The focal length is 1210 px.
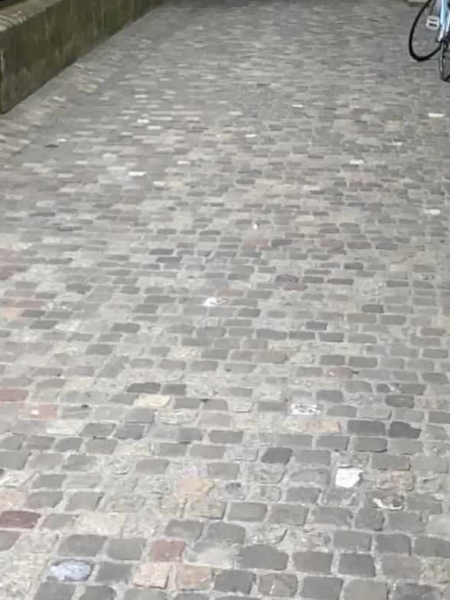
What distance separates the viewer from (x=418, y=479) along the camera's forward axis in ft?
10.4

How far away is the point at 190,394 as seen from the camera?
370cm

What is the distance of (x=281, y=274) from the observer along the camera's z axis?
469cm

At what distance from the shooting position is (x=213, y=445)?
3376mm

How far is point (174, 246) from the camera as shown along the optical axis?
4996mm
